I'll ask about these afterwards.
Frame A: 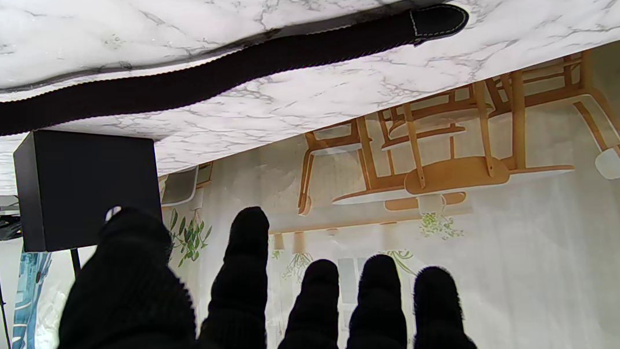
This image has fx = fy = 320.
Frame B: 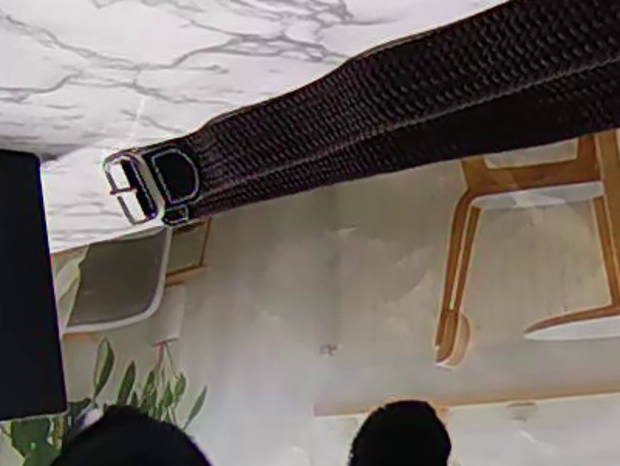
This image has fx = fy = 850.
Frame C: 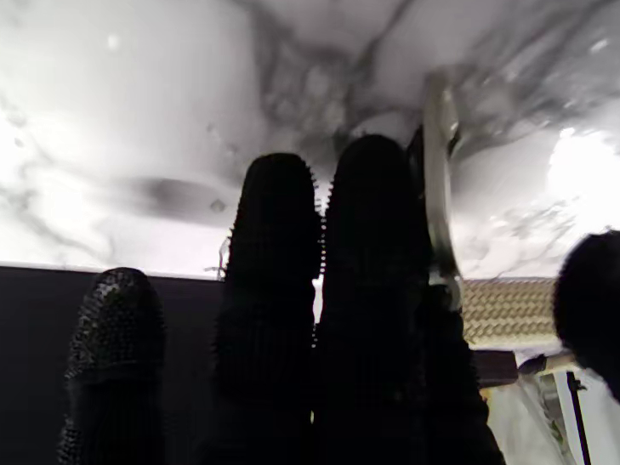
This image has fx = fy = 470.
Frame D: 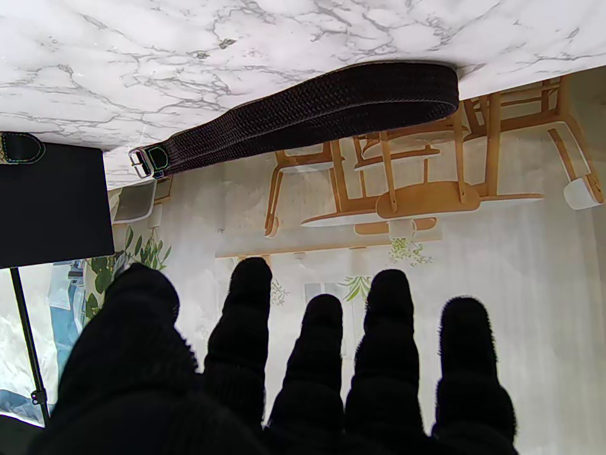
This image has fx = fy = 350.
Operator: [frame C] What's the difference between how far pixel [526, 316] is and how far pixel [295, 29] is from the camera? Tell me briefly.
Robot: The gap is 147 mm.
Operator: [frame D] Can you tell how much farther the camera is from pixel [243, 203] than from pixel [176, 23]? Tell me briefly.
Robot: Pixel [243, 203] is farther by 576 mm.
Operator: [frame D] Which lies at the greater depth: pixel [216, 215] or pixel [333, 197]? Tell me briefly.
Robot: It's pixel [216, 215].
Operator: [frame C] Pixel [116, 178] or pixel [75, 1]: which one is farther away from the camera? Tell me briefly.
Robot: Pixel [116, 178] sits farther back.
